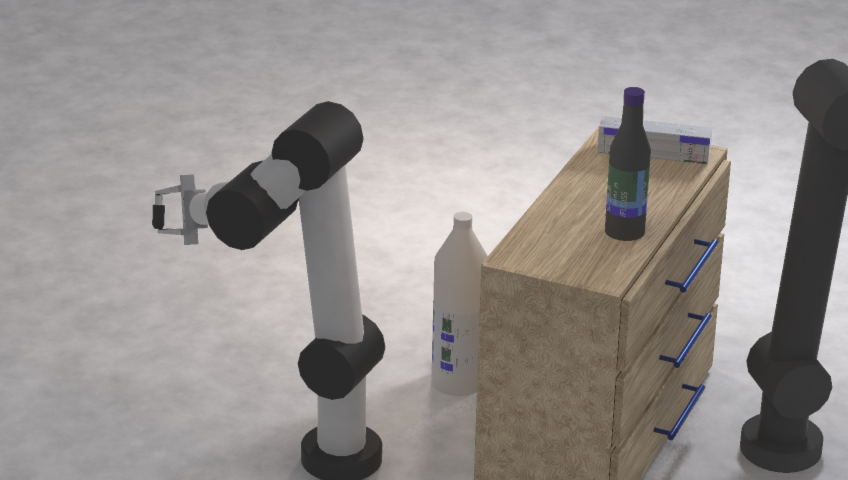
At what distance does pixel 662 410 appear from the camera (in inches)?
147.34

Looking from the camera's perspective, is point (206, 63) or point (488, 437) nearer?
point (488, 437)

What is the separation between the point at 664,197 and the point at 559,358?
1.121ft

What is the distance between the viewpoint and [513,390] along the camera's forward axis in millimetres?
3557

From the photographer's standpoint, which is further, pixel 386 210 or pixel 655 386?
pixel 386 210

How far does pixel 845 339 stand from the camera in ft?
13.453

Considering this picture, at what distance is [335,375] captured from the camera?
3.612 metres

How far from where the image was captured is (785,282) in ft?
11.932

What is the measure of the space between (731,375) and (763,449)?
0.893 feet

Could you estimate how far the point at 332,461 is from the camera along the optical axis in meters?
3.690

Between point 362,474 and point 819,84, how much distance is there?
0.916 metres

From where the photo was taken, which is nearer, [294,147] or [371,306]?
[294,147]

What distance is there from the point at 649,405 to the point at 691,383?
9.20 inches

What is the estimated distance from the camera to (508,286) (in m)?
3.477

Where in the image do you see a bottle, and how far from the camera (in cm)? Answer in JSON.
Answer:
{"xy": [457, 309], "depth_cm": 384.3}

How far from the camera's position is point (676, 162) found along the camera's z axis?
148.68 inches

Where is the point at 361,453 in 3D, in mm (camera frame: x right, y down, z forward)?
(-97, 330, 3711)

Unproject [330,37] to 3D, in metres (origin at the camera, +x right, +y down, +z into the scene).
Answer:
(-0.200, -0.434, 5.146)
